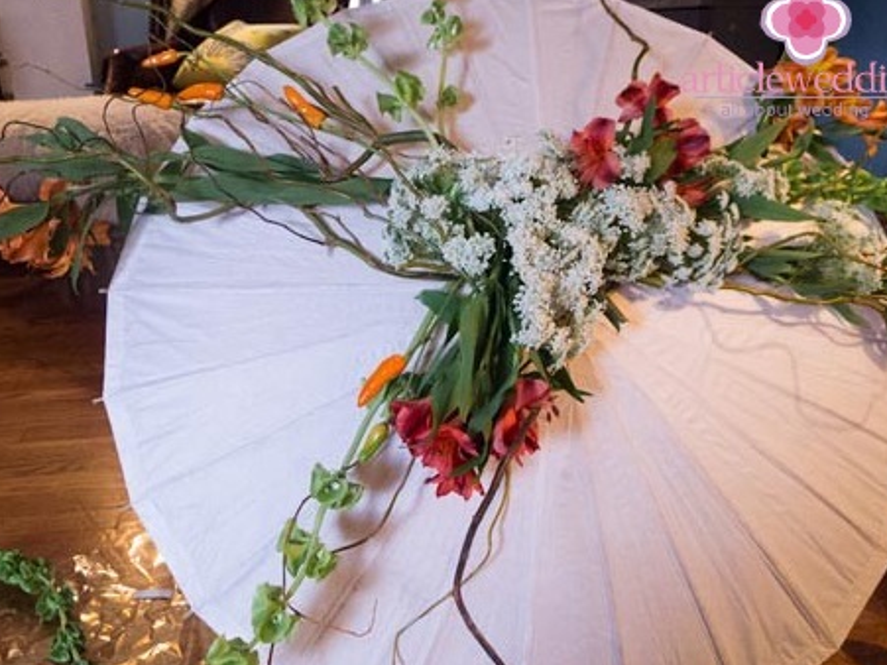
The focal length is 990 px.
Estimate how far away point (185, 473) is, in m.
1.06
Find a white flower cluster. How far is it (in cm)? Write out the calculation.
Position in the image: (555, 235)
Edges: (390, 215), (732, 258)
Size in pixels = sqrt((732 - 390)^2 + (258 - 215)^2) = 345 px
Real size: about 32.3 cm
Distance from the camera = focal length * real size / size in pixels = 990 * 32.3 / 345 = 92.7 cm
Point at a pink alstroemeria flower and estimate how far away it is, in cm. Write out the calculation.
Position in the image: (437, 447)
Edges: (400, 402), (474, 492)
Size in pixels = sqrt((474 - 400)^2 + (492 - 402)^2) = 117 px
Real size: about 10.6 cm
Distance from the camera = focal length * real size / size in pixels = 990 * 10.6 / 117 = 89.7 cm
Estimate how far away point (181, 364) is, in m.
1.06
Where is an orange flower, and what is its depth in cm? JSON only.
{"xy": [44, 235], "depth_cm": 113.5}
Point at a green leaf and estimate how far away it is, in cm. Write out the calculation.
Position in the image: (469, 353)
Edges: (461, 418), (476, 294)
Size in pixels = sqrt((476 - 461)^2 + (418 - 294)^2) = 125 px
Real size: about 11.2 cm
Distance from the camera = focal length * real size / size in pixels = 990 * 11.2 / 125 = 88.7 cm
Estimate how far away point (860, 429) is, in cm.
103.4
